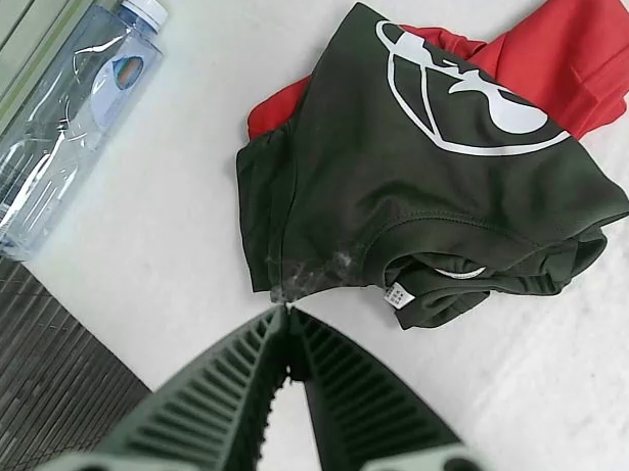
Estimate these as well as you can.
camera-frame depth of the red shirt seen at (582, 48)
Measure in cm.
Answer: Roughly 27.9 cm
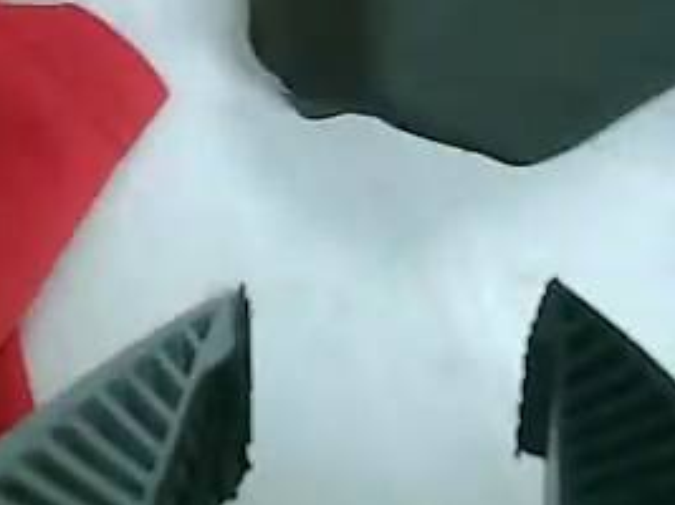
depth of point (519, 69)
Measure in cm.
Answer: Roughly 21.6 cm
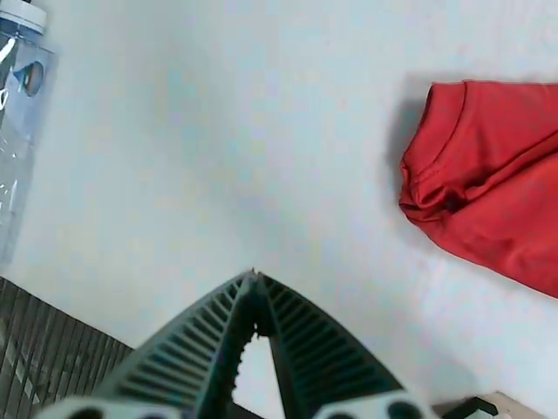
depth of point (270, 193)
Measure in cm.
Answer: Roughly 29.7 cm
